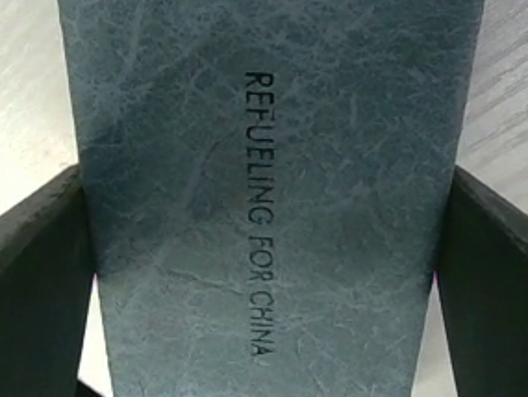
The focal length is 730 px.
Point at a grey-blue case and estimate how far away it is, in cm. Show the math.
Position in the image: (276, 19)
Opposite edges: (71, 92), (463, 117)
Size in the image = sqrt((463 - 71)^2 + (117 - 92)^2) = 393 px
Physical size: about 6.6 cm
Depth = focal length * physical size / size in the image = 730 * 6.6 / 393 = 12.3 cm
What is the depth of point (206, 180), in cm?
12.8
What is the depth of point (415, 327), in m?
0.141
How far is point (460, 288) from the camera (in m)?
0.120
